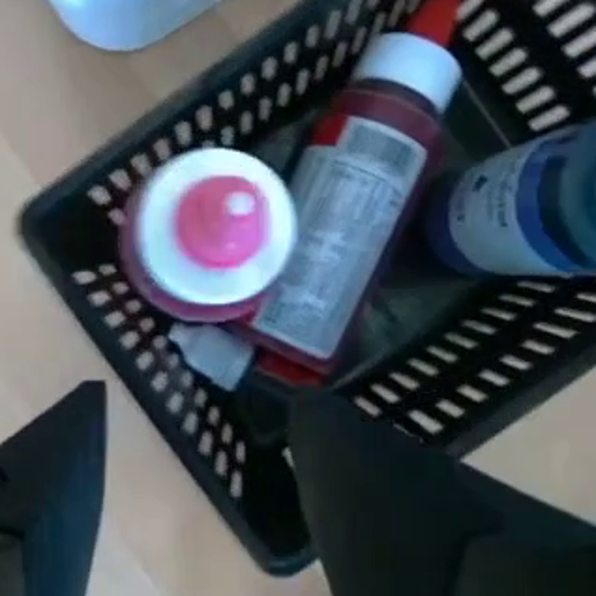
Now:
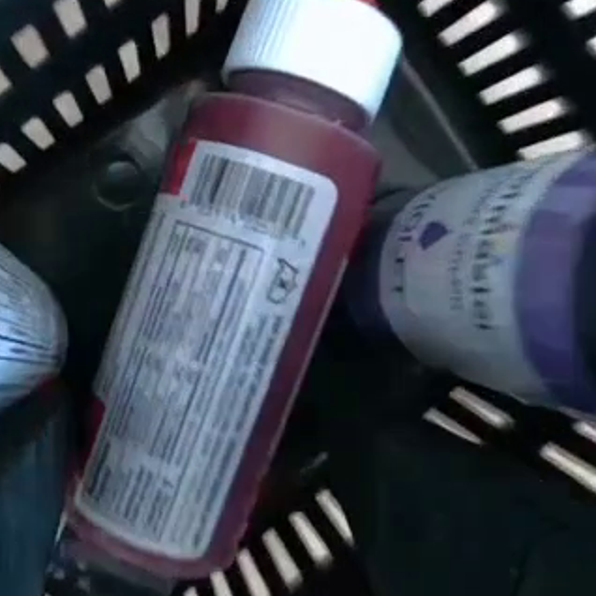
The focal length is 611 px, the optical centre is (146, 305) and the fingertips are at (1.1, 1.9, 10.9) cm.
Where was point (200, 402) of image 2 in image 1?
[343, 265]
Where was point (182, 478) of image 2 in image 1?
[328, 309]
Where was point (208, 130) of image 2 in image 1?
[354, 110]
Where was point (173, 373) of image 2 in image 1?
[329, 248]
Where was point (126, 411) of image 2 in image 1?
[297, 269]
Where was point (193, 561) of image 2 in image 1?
[326, 360]
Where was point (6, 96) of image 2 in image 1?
[229, 110]
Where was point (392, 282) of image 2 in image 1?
[457, 214]
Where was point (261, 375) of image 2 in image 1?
[376, 254]
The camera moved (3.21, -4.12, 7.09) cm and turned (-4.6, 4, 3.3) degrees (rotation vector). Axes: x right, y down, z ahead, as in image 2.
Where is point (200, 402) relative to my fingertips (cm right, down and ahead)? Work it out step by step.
In image 1: (343, 265)
Lens distortion: small
Without the rotation = (343, 265) rotated by (4.6, -4, -3.3) degrees = (294, 207)
Parallax in y = 207 − 402 = -195 px
Pixels from centre = 207 − 305 = -98 px
Depth = (focal length × move down − pixels from centre × move ahead) / parallax = (611 × (-4.12) − (-98) × 7.09) / (-195) = (-2517.32 − (-694.82)) / (-195) = -1822.5 / (-195) = 9.3 cm
Right of the camera = (x − centre x) × depth / focal length = (200 − 146) × 9.3 / 611 = 0.8 cm
Down from the camera = (y − centre y) × depth / focal length = (402 − 305) × 9.3 / 611 = 1.5 cm
Offset = (right, down, depth) − fingertips = (0.8, 1.5, 9.3) − (1.1, 1.9, 10.9) = (-0.3, -0.4, -1.6) cm
Between the fingers? yes
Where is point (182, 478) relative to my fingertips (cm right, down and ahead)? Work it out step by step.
In image 1: (328, 309)
Lens distortion: small
Without the rotation = (328, 309) rotated by (4.6, -4, -3.3) degrees = (281, 251)
Parallax in y = 251 − 478 = -227 px
Pixels from centre = 251 − 305 = -54 px
Depth = (focal length × move down − pixels from centre × move ahead) / parallax = (611 × (-4.12) − (-54) × 7.09) / (-227) = (-2517.32 − (-382.86)) / (-227) = -2134.46 / (-227) = 9.4 cm
Right of the camera = (x − centre x) × depth / focal length = (182 − 146) × 9.4 / 611 = 0.6 cm
Down from the camera = (y − centre y) × depth / focal length = (478 − 305) × 9.4 / 611 = 2.7 cm
Offset = (right, down, depth) − fingertips = (0.6, 2.7, 9.4) − (1.1, 1.9, 10.9) = (-0.5, 0.8, -1.5) cm
Between the fingers? yes
